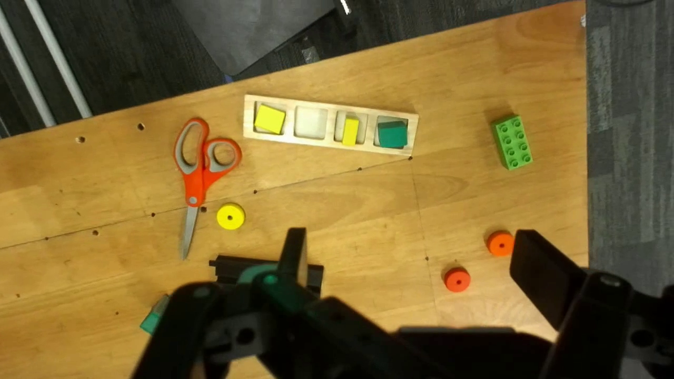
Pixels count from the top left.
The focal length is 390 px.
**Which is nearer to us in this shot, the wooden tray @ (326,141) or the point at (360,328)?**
Closer: the point at (360,328)

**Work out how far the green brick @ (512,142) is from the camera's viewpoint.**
Its depth is about 48.6 cm.

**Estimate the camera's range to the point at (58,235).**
54.4 cm or so.

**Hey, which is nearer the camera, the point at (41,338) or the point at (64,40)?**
Going with the point at (41,338).

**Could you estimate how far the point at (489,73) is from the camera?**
The camera is 47.5 cm from the point at (489,73).

